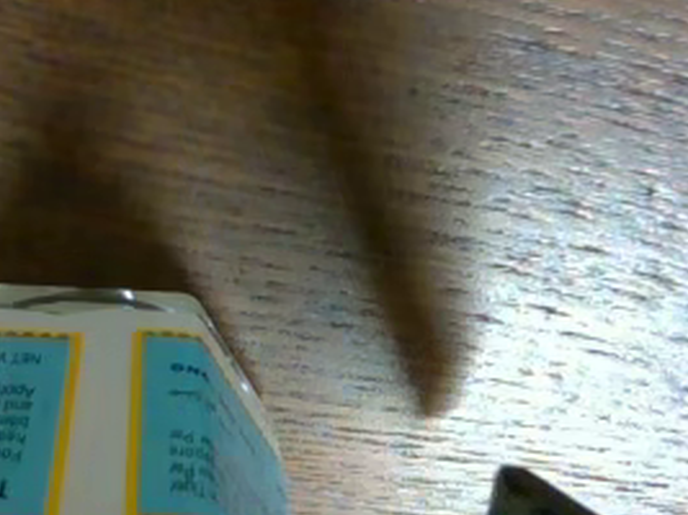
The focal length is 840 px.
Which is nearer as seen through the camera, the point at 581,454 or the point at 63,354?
the point at 63,354

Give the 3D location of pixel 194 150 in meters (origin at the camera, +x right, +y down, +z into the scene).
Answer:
(-0.014, -0.010, 0.077)

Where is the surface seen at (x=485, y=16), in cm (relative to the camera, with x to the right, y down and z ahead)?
(1.2, -2.1, 7.4)

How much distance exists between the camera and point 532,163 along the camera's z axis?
0.084 m

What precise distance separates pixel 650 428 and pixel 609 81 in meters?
0.050

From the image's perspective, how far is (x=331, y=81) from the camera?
75mm

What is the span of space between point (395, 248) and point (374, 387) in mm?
20

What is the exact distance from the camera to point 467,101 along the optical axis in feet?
0.259

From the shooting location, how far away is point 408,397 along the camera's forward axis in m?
0.102

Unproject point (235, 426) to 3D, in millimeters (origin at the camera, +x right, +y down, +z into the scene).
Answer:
(-11, 16, 80)

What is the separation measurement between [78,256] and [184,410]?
2.1 centimetres

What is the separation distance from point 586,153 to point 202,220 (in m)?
0.037

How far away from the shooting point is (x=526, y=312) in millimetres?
96

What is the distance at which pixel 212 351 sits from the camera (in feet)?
0.270

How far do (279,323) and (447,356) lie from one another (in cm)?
2.0

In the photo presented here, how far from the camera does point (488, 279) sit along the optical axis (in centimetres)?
9.3

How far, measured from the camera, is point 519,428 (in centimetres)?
10.8

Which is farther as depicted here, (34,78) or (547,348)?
(547,348)

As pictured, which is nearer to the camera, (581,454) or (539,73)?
(539,73)

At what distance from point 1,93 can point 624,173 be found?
6.0 centimetres

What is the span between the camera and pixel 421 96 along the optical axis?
7.8 cm
